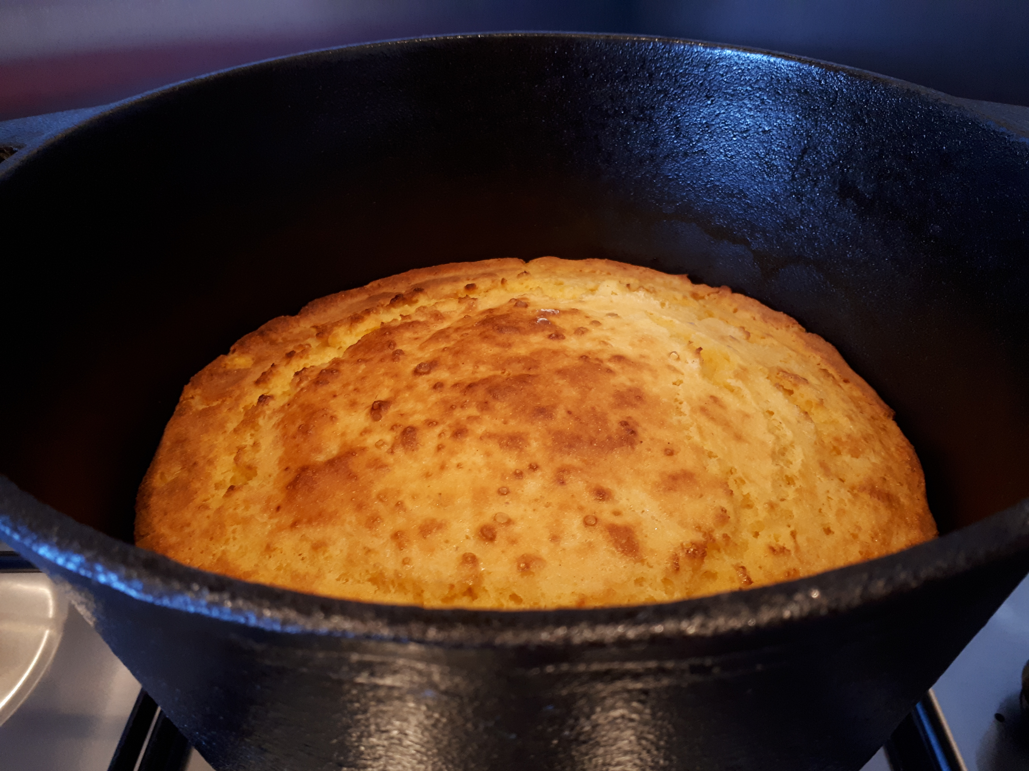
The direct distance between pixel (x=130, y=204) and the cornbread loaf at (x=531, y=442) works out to 145 millimetres.
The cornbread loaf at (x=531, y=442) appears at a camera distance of 271 millimetres.
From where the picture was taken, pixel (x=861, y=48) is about 369 millimetres away.
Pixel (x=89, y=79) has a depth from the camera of 365 millimetres.
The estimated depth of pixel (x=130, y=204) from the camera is 291 millimetres.
